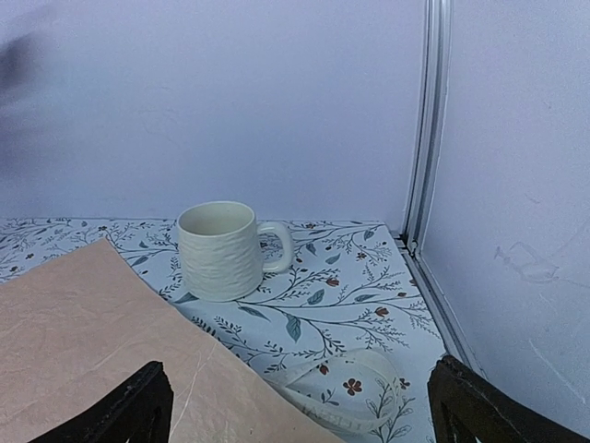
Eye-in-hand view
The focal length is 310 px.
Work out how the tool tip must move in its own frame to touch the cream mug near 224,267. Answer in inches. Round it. left: 3, down: 4, forward: 8
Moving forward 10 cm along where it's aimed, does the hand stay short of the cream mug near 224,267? yes
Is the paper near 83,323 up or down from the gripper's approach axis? down
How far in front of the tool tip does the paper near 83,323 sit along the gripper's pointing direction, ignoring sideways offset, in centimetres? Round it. 15
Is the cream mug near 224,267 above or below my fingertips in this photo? above
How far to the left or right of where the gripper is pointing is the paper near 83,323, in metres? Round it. left: 0.24
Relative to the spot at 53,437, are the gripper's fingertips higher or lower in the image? higher
